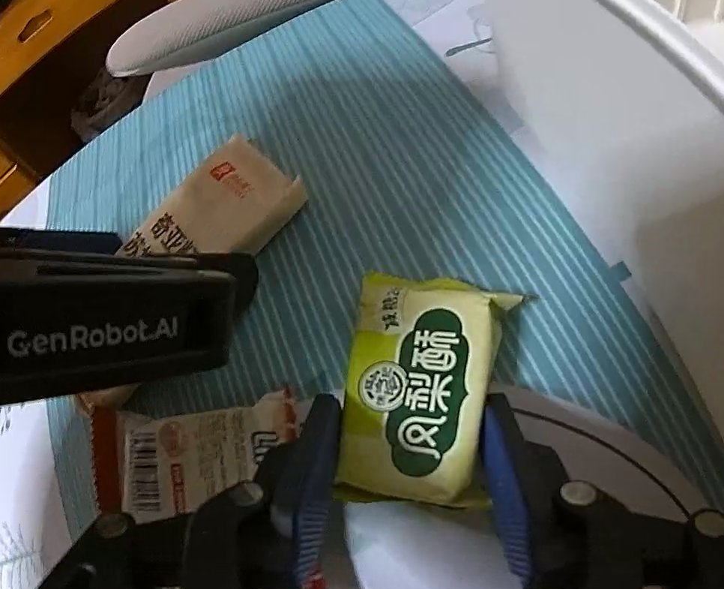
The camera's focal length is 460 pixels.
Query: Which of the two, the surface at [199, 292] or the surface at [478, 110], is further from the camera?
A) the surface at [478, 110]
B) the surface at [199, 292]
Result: A) the surface at [478, 110]
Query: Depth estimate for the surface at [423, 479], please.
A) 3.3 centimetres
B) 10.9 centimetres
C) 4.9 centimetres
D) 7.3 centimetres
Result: B) 10.9 centimetres
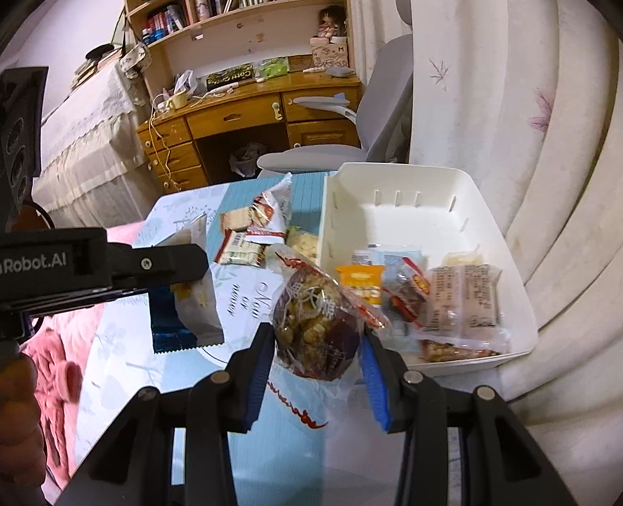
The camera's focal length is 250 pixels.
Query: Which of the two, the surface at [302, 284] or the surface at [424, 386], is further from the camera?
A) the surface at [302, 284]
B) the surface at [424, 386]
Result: A) the surface at [302, 284]
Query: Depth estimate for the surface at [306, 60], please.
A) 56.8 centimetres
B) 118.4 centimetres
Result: B) 118.4 centimetres
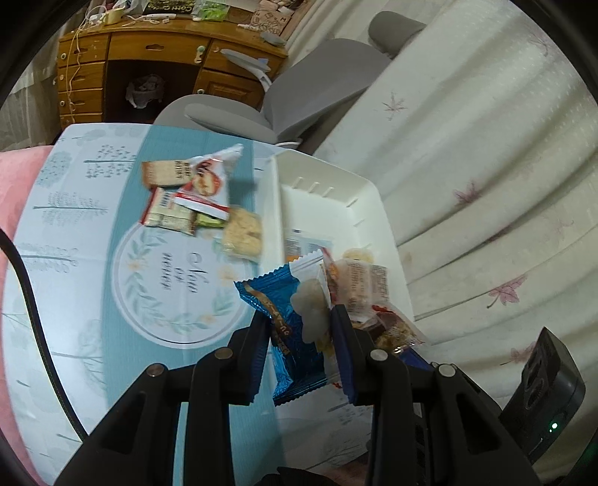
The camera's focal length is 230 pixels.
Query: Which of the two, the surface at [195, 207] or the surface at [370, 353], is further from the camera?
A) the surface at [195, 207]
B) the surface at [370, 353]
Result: A) the surface at [195, 207]
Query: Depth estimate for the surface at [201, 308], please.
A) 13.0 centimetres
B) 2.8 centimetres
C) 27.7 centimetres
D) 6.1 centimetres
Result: C) 27.7 centimetres
